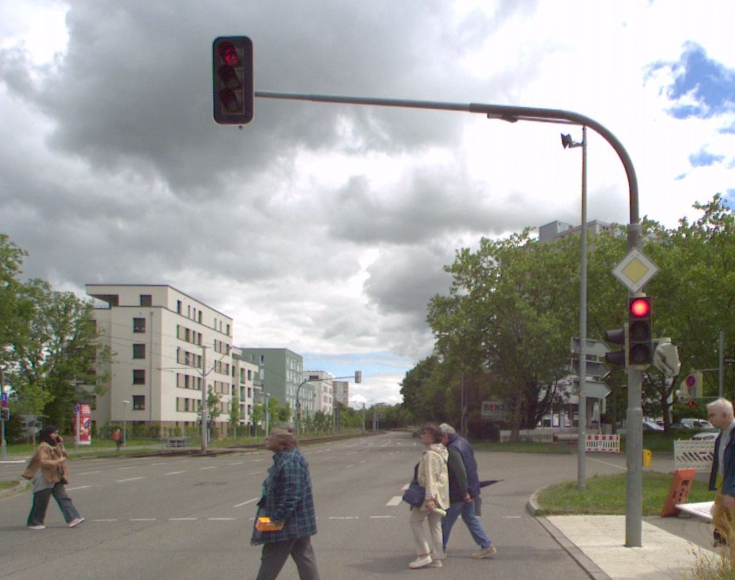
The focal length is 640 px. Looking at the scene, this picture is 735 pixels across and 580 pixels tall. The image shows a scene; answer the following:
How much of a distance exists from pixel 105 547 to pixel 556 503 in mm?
7202

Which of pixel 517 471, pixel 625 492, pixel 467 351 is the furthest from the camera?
pixel 467 351

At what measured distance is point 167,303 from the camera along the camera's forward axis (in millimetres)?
77782

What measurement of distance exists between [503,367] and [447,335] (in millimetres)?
7475

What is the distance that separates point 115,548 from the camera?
844 centimetres

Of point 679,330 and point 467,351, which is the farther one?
point 467,351

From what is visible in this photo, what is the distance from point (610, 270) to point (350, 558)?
15.1 feet

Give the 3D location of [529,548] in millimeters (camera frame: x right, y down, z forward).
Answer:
(2038, 3190, 7462)

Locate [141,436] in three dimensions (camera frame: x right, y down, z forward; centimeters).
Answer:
(-2343, 1529, 6854)

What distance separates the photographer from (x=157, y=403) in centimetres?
7383

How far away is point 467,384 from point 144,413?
37.8m

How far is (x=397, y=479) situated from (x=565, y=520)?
8.67 meters

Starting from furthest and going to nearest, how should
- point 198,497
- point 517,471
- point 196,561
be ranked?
point 517,471 > point 198,497 > point 196,561

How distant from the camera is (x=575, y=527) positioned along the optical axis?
28.2ft

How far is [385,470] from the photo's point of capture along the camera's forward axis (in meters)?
21.9

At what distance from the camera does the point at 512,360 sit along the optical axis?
146 feet

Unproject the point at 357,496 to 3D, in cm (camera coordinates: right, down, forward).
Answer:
(-22, 444, 1358)

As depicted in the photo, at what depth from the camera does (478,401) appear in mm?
58031

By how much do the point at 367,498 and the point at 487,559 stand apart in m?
6.73

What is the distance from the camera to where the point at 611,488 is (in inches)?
526

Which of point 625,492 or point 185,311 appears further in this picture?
point 185,311

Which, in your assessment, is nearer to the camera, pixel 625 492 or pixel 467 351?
pixel 625 492

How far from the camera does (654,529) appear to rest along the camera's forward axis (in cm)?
832
